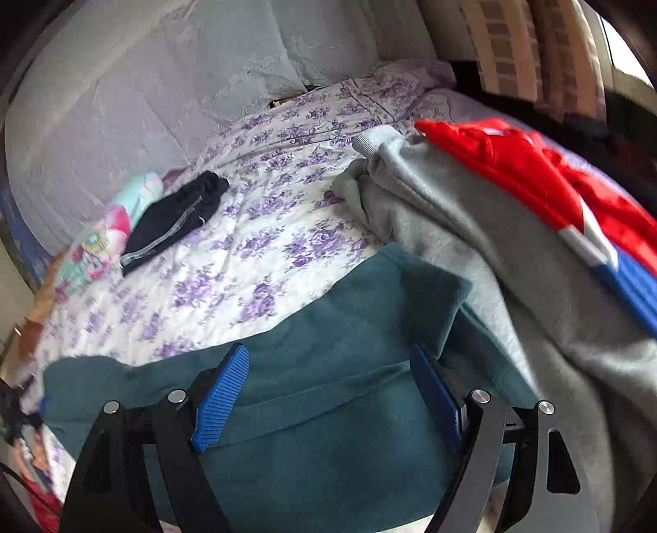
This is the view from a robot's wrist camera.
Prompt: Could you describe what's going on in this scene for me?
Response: Clothes are lying in a loose pile on a white fabric with a floral print, including dark green, grey, black and red, white and blue pieces. Two dark gripper jaws with blue pads reach in from the bottom edge over the green cloth. Behind the pile is a large, pale padded surface, with a checked fabric in the upper right.

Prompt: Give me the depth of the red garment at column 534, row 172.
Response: approx. 4.7 inches

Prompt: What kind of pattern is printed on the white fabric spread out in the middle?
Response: Purple flowers

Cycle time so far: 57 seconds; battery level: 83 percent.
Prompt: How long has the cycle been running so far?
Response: The cycle has been running for 57 seconds so far.

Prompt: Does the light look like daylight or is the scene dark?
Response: Daylight, fairly bright

